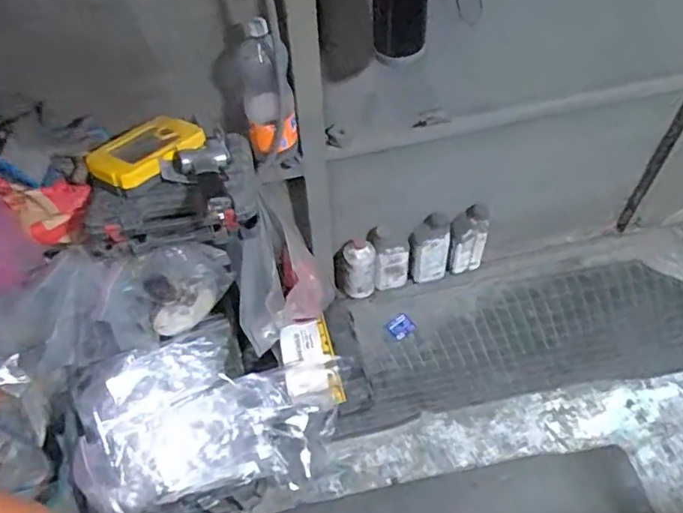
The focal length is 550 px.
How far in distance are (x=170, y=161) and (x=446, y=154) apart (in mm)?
595

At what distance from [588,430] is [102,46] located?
51.41 inches

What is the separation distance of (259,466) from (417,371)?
470mm

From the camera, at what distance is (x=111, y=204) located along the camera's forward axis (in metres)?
0.87

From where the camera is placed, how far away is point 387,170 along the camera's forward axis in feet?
3.94

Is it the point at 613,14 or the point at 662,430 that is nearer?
the point at 613,14

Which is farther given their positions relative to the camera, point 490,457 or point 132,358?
point 490,457

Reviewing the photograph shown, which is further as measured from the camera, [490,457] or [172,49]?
[490,457]

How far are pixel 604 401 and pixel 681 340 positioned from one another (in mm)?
270

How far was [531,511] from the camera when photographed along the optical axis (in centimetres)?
120.8

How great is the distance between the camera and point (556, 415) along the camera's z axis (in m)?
1.29

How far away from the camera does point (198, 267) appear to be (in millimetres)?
1027

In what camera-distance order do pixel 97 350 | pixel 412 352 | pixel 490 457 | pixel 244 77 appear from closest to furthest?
pixel 244 77 < pixel 97 350 < pixel 490 457 < pixel 412 352

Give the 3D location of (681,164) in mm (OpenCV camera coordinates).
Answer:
(809, -220, 1325)

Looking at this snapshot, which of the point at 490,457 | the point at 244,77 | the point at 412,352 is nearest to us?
the point at 244,77

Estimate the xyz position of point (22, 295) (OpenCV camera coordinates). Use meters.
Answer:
(-0.579, 0.071, 0.989)

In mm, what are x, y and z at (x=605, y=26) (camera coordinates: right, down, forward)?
(497, -433, 1038)

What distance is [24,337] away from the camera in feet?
3.42

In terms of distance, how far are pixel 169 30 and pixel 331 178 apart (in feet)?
1.41

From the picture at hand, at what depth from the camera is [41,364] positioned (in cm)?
108.1

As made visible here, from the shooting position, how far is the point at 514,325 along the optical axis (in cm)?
141.0

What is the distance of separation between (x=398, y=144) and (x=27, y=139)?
2.218 feet

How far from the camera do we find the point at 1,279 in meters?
0.83
